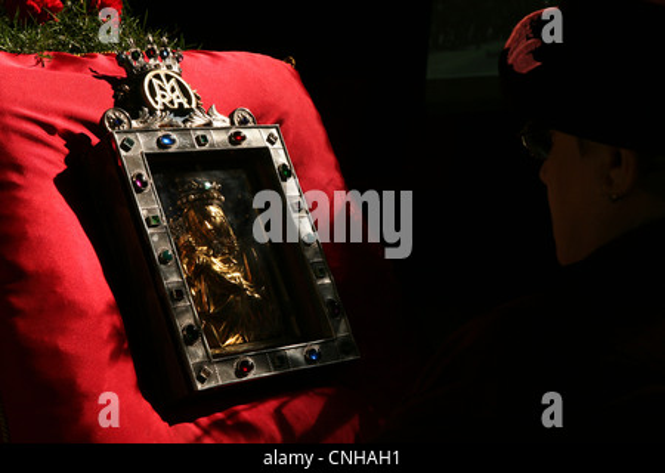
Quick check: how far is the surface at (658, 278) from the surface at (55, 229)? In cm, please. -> ~54.7 centimetres
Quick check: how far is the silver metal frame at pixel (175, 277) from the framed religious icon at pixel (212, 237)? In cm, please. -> ~7.7 centimetres
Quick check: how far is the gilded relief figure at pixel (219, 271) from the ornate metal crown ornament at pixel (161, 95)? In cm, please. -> ~18.9 centimetres
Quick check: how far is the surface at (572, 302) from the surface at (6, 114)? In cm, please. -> ~56.3 centimetres
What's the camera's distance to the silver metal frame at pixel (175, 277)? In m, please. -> ~1.191 metres
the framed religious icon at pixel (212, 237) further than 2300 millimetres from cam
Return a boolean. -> false
